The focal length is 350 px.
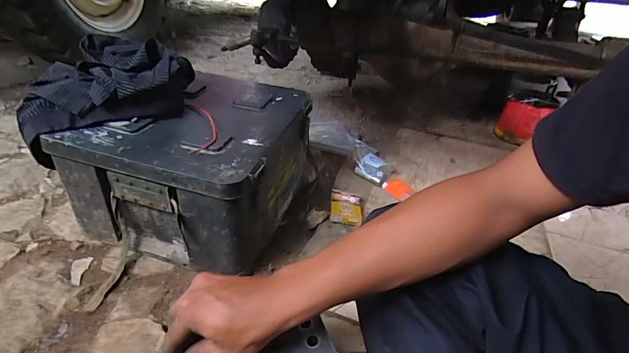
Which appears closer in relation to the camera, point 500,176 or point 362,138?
point 500,176

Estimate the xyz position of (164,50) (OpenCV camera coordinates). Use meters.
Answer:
(-0.268, -0.226, 0.629)

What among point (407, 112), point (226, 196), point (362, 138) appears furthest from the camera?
point (407, 112)

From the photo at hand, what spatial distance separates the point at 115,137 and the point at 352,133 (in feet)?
2.405

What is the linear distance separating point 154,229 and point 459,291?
1.723 feet

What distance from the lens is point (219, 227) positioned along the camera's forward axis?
0.560 metres

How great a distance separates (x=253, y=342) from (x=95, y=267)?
1.535 ft

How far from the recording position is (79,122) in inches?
22.72

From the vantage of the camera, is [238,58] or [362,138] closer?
[362,138]

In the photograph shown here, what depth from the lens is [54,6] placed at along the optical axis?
117.9 centimetres

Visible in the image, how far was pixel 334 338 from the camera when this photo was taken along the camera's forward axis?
1.819ft

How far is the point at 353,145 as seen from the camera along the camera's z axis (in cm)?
106.3

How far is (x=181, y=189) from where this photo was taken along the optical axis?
531mm

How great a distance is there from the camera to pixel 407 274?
347 millimetres

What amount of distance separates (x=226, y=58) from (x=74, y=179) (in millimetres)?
1444

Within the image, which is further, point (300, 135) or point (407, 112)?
point (407, 112)

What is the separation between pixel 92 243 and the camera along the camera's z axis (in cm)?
68.1

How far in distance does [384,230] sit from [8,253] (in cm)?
69.1

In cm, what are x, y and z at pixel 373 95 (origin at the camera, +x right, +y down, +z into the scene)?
(24.5, -33.9, 147.0)

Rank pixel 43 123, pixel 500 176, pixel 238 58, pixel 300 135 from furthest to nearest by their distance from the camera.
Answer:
pixel 238 58 > pixel 300 135 > pixel 43 123 > pixel 500 176

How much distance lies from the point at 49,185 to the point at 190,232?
1.635 feet

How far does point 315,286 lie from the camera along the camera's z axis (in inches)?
13.38

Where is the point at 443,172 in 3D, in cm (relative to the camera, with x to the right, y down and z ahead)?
(36.9, -1.1, 100.2)
